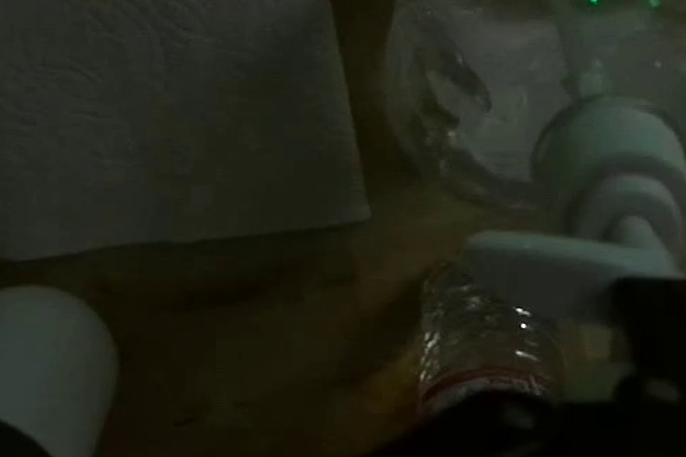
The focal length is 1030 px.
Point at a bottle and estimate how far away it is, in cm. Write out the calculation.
Location: (490, 345)
Edge pixels: (422, 338), (559, 338)
Size in pixels = 559 - 422 = 137 px
Actual size ≈ 5.7 cm
Distance from the camera = focal length * actual size / size in pixels = 1030 * 5.7 / 137 = 42.9 cm
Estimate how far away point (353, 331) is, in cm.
49.6
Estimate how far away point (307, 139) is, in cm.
43.6
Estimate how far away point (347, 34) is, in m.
0.41
